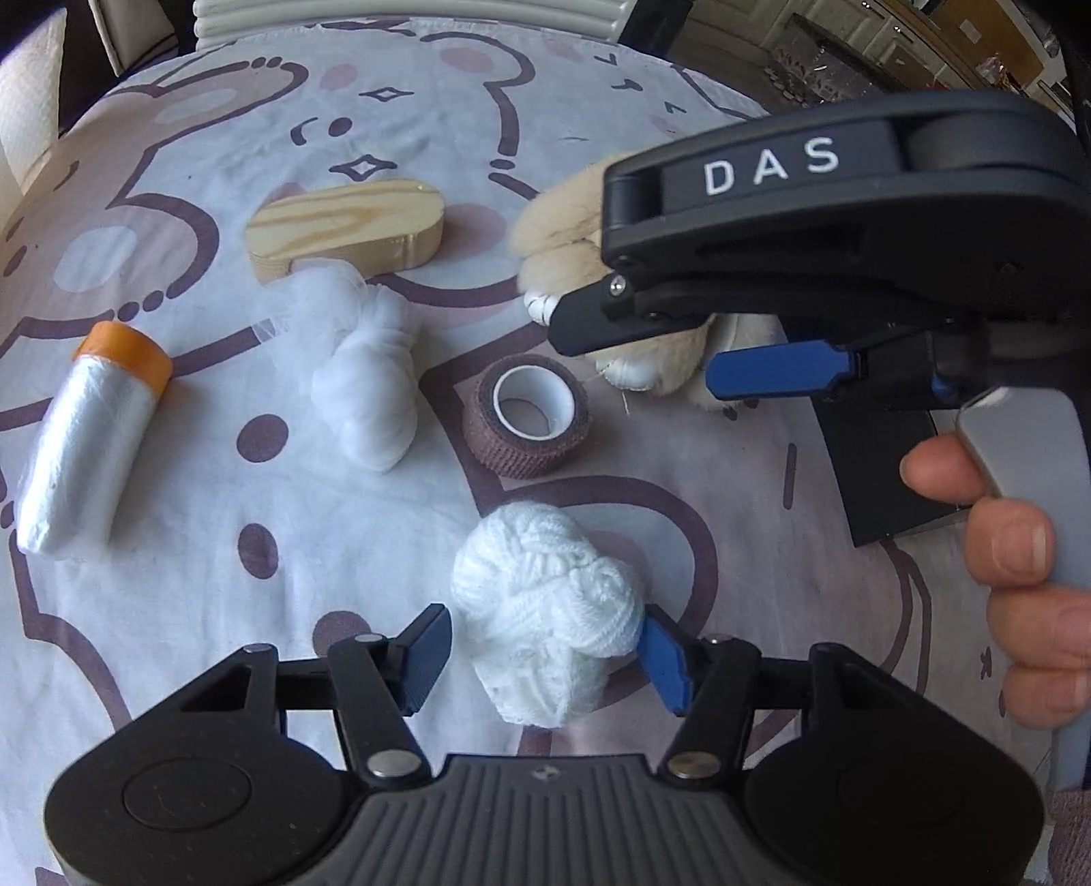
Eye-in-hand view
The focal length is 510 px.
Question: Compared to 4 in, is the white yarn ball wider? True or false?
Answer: False.

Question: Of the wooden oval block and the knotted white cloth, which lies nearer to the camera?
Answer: The knotted white cloth, it seems.

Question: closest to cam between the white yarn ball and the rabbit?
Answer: Closer: the white yarn ball

